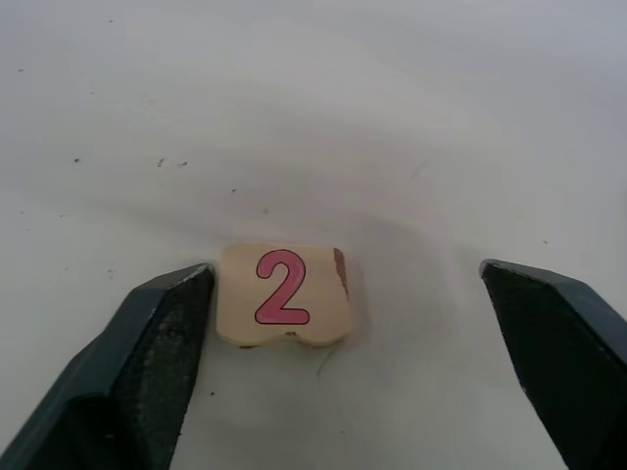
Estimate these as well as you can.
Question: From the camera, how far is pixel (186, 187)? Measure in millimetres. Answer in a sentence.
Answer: Measured from the camera, pixel (186, 187) is 115 millimetres away.

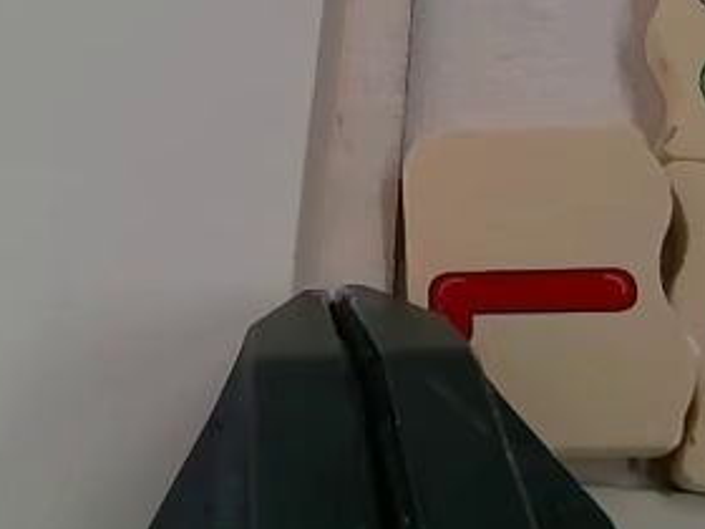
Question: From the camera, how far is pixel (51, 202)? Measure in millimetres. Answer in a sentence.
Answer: Measured from the camera, pixel (51, 202) is 112 millimetres away.

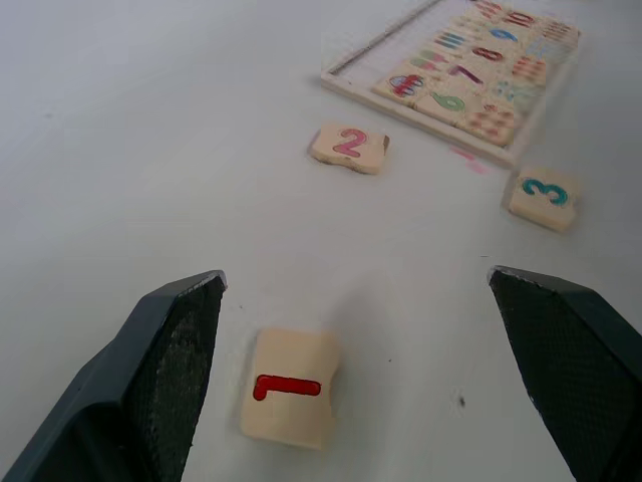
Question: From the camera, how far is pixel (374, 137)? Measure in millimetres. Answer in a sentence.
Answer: Measured from the camera, pixel (374, 137) is 203 millimetres away.

